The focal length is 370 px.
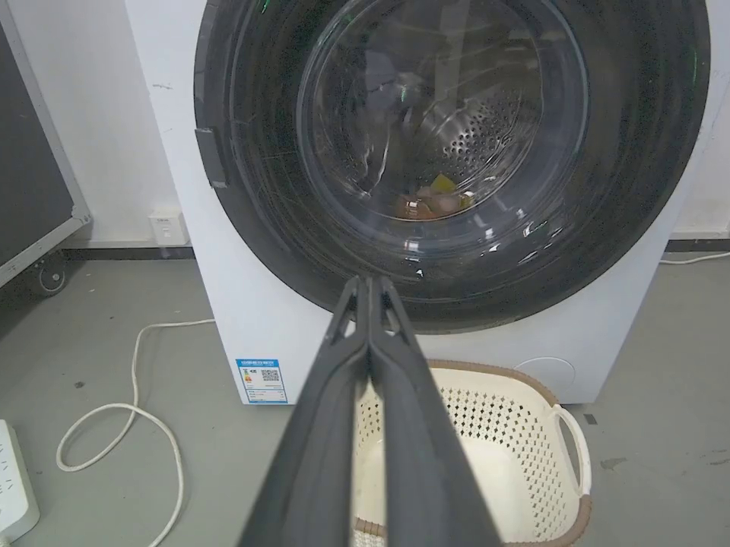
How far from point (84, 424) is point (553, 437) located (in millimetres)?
794

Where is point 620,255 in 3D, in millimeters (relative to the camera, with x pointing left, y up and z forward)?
(-293, 20, 415)

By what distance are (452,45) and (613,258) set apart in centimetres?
29.9

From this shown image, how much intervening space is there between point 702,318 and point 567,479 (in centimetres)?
69.1

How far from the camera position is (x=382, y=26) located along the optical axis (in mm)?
364

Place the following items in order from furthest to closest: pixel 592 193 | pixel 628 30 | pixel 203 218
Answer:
1. pixel 203 218
2. pixel 592 193
3. pixel 628 30

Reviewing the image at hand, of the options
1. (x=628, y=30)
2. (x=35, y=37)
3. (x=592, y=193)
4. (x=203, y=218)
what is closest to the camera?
(x=628, y=30)

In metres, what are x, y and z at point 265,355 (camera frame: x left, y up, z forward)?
(0.157, -0.131, 0.593)

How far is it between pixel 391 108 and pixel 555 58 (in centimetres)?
17.7

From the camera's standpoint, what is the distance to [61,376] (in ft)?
2.590

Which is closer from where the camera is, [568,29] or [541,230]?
[568,29]

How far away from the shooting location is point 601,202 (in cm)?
39.6

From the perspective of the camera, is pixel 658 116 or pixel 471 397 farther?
pixel 471 397

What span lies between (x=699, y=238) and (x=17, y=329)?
1868 mm

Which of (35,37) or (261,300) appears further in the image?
(35,37)

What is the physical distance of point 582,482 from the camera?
0.395m

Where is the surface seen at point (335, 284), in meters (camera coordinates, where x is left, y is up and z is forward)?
(0.037, -0.014, 0.469)

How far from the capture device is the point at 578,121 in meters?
0.388

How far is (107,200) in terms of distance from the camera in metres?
1.076

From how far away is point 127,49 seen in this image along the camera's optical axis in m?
0.848

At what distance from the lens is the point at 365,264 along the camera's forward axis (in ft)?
1.547

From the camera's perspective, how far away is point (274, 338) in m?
0.572

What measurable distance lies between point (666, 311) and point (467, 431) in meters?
0.634
